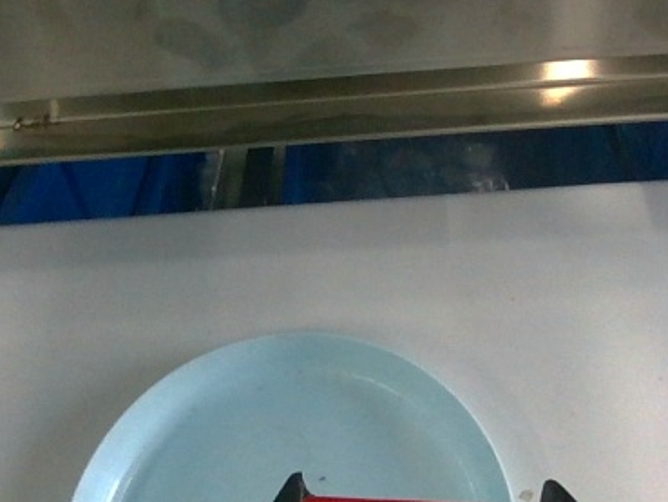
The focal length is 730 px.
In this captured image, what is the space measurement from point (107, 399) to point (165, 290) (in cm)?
6.7

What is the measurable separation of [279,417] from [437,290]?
0.345 feet

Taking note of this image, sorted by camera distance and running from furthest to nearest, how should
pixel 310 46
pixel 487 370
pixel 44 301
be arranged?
pixel 44 301, pixel 487 370, pixel 310 46

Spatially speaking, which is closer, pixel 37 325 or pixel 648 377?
pixel 648 377

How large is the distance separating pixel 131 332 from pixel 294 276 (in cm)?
8.8

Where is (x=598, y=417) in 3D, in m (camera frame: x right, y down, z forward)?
(0.120, 0.075, 0.320)

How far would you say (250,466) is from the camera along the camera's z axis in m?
0.315

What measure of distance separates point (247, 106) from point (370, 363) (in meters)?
0.126

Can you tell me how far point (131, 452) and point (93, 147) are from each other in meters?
0.135

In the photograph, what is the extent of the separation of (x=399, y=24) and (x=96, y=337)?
21.4cm

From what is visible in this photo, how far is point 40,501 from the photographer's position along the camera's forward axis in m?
0.318

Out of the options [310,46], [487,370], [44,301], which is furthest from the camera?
[44,301]

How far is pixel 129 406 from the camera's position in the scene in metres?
0.344

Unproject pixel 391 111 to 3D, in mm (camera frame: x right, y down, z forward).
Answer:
(25, -58, 318)

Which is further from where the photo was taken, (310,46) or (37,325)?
(37,325)

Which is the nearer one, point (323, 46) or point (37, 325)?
point (323, 46)

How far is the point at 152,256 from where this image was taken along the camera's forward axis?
405 mm

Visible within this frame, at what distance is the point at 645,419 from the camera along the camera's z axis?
31.7cm

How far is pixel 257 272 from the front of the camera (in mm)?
390

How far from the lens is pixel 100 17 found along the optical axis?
0.283 meters

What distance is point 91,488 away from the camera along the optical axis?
303 millimetres

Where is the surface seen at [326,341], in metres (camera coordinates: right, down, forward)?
(-0.003, 0.043, 0.339)

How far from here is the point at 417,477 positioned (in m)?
0.305
